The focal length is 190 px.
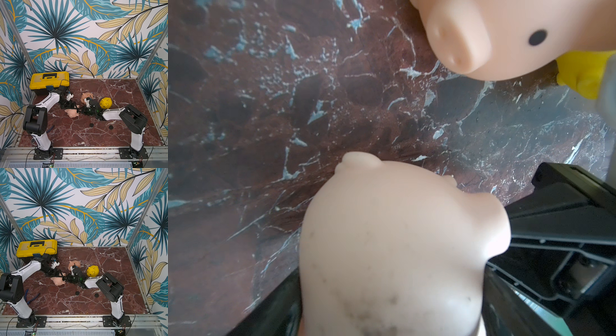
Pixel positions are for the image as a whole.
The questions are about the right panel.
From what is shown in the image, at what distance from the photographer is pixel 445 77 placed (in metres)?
0.165

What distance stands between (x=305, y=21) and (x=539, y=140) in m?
0.294

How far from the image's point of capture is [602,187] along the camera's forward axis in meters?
0.123

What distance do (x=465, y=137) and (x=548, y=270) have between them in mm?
119

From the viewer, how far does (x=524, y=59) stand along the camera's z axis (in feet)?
0.368

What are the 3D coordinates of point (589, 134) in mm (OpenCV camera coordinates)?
(336, -53, 324)

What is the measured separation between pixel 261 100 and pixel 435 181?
0.358 ft

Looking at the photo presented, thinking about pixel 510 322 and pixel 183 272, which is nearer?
pixel 510 322

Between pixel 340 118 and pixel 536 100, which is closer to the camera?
pixel 340 118

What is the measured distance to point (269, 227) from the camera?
0.129 meters

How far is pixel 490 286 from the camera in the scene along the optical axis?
0.081 metres

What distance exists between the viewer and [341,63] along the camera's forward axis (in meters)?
0.125

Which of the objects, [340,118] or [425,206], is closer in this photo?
[425,206]

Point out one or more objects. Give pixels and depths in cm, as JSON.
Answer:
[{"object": "pink pig", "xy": [392, 247], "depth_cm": 7.1}]

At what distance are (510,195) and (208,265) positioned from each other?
12.17 inches

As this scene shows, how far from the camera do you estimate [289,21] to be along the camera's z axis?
4.24 inches

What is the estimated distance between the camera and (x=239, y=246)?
12.3 centimetres

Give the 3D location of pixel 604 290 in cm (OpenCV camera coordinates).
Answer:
(10.8, 5.8, 9.7)
